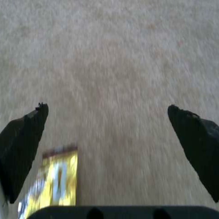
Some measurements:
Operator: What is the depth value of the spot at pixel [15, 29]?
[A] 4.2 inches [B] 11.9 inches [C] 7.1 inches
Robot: B
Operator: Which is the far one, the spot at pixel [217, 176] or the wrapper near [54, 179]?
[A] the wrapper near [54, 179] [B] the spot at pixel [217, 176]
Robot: A
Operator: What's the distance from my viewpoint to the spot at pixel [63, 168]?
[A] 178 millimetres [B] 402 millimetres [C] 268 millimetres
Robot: A
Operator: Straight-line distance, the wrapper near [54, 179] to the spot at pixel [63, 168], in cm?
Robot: 1.4 centimetres.
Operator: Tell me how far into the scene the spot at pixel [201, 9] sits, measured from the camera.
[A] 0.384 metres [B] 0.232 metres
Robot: A
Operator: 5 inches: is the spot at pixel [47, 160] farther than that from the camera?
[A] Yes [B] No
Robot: A
